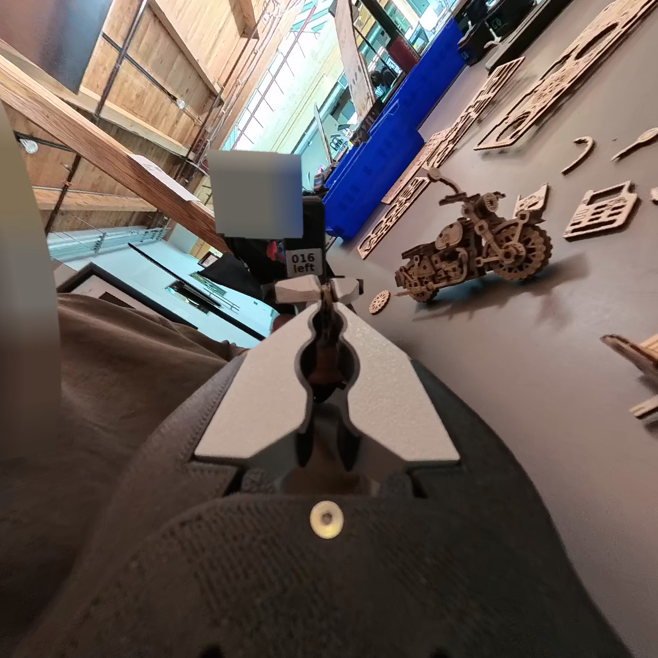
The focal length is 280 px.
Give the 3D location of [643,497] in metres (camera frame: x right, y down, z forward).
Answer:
(0.103, 0.055, 0.091)

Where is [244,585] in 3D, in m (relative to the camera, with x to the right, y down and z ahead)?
(-0.013, 0.039, 0.042)

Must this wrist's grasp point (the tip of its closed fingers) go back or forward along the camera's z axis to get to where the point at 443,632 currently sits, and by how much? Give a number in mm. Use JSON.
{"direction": "back", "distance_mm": 114}

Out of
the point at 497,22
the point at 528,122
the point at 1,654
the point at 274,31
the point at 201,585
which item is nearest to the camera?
the point at 201,585

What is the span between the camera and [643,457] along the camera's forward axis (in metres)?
0.096

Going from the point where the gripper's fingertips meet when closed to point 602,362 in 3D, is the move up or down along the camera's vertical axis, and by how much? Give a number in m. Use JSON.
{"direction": "down", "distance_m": 0.029}

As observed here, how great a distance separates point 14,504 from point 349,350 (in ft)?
0.632

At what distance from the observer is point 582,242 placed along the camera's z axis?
0.162 m

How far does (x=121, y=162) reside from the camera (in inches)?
67.26

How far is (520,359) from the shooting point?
0.152m

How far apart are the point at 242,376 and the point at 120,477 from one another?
6.39 inches

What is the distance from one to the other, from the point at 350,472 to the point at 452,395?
0.614ft

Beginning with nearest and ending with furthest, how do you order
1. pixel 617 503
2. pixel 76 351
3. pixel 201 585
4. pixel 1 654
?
pixel 201 585 < pixel 617 503 < pixel 1 654 < pixel 76 351

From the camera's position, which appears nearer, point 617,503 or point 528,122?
point 617,503

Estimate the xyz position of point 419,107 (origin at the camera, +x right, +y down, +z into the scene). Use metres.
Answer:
(0.264, -0.647, 0.808)

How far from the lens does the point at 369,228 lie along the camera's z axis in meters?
0.603

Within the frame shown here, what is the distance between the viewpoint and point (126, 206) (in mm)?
4545

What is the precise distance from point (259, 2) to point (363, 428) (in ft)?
24.022

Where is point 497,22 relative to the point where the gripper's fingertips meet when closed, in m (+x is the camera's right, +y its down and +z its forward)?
(0.350, -0.622, 0.420)

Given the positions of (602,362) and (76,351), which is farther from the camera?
(76,351)

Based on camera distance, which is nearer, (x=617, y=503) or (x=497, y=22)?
(x=617, y=503)

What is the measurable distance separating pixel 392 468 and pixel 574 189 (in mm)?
237

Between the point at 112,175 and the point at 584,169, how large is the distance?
2351mm

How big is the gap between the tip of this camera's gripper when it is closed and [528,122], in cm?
30.0

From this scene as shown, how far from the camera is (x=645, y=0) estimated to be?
9.35 inches

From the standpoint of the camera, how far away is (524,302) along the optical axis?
0.171m

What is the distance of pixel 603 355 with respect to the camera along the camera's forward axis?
0.400ft
